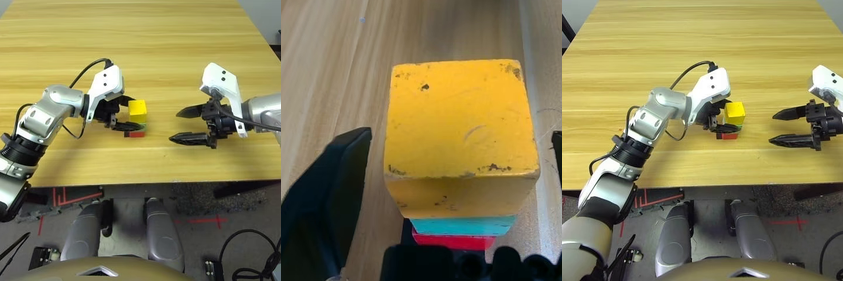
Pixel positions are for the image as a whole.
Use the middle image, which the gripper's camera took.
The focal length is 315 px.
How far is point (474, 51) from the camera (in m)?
0.256
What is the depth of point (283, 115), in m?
0.236
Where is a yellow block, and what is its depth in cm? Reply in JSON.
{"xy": [461, 125], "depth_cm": 8.7}
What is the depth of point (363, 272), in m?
0.177
